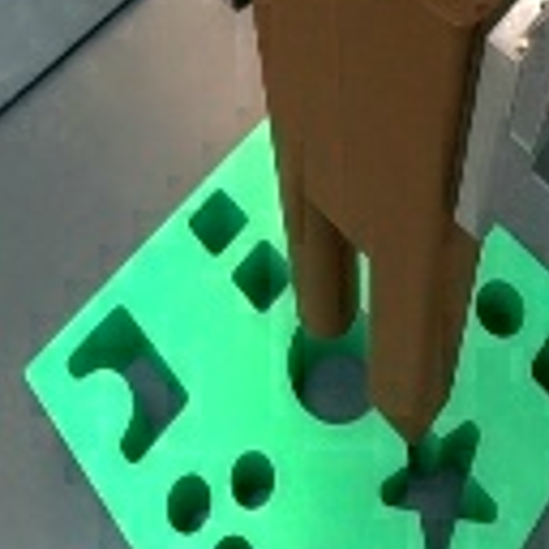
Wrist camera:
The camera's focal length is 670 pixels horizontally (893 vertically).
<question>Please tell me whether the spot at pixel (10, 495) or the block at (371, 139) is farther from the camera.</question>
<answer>The spot at pixel (10, 495).</answer>
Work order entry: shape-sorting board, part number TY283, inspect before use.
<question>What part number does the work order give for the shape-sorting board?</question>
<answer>The part number is TY283.</answer>
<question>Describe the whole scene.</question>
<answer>A bright green board with cutouts of various shapes lies on a grey surface. Brown parts reach down over it from the top of the view, with a grey piece beside them at the right.</answer>
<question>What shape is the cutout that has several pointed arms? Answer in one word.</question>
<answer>Star</answer>
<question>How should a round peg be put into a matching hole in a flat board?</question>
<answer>Keep it upright and lower it gently.</answer>
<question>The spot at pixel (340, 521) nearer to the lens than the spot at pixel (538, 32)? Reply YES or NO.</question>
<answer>NO.</answer>
